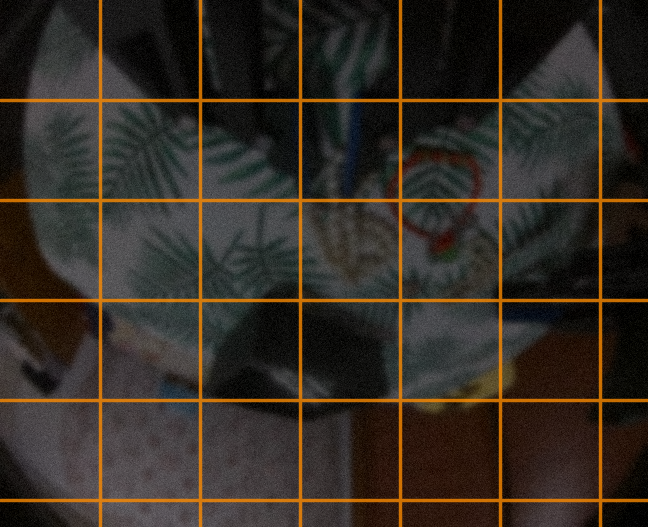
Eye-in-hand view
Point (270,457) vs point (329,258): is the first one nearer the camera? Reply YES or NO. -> NO
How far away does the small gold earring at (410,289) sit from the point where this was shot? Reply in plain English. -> It's about 17.9 cm away.
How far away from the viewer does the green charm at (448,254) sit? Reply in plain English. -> Depth: 15.7 cm.
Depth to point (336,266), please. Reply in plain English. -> Depth: 14.8 cm.
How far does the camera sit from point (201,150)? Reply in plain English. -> Depth: 11.5 cm.
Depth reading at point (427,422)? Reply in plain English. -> Point (427,422) sits about 83.1 cm away.
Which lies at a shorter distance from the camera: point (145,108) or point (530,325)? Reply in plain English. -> That would be point (145,108).
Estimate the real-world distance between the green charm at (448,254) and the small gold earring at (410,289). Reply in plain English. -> Estimated: 4.0 cm.
